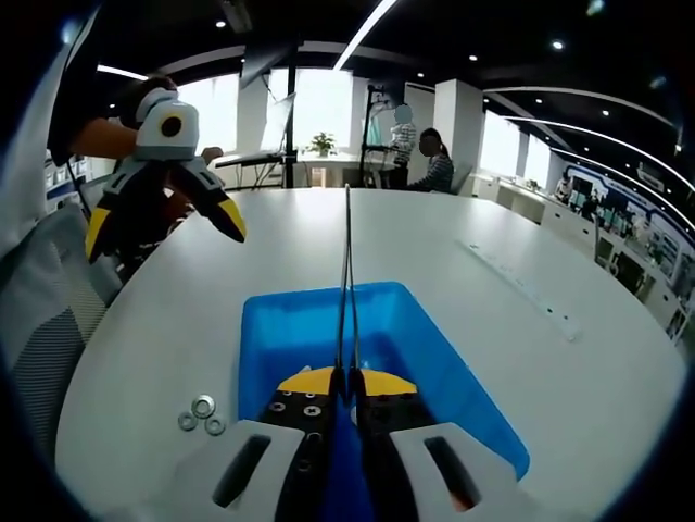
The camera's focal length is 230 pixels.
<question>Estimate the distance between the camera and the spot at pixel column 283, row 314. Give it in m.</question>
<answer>about 0.16m</answer>
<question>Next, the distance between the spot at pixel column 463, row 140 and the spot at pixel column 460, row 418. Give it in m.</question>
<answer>about 4.42m</answer>
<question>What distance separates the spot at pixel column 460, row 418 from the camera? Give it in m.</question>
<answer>about 0.10m</answer>
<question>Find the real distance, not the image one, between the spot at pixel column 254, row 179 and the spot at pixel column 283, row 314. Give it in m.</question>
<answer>about 4.10m</answer>
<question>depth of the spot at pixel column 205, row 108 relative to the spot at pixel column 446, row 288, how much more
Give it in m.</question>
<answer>about 2.61m</answer>
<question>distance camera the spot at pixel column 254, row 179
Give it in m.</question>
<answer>about 3.60m</answer>
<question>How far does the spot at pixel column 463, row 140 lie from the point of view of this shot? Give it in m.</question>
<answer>about 3.30m</answer>
